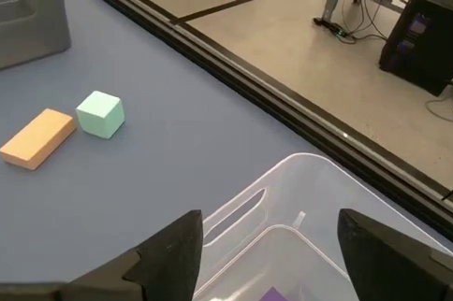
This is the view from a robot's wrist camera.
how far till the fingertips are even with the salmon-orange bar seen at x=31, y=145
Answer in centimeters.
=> About 15 centimeters
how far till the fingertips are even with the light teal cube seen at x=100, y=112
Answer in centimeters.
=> About 19 centimeters
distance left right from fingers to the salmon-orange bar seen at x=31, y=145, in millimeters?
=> Left 189 millimeters
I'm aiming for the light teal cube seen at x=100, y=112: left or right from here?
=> Left
